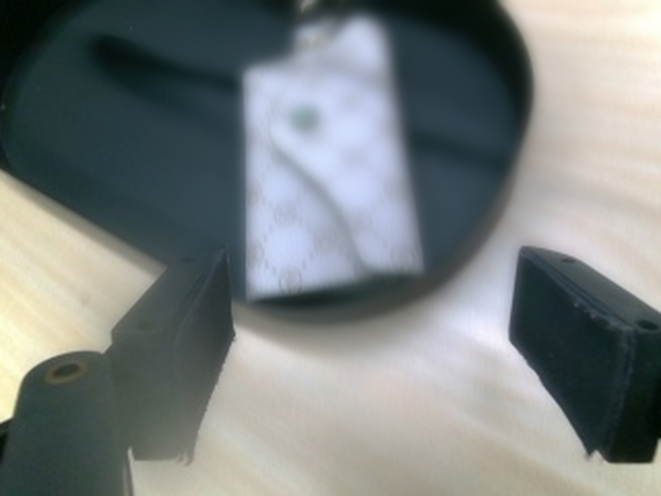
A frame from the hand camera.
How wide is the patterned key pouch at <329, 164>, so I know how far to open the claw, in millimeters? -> 59 millimetres
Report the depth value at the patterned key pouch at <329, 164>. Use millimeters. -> 155 millimetres
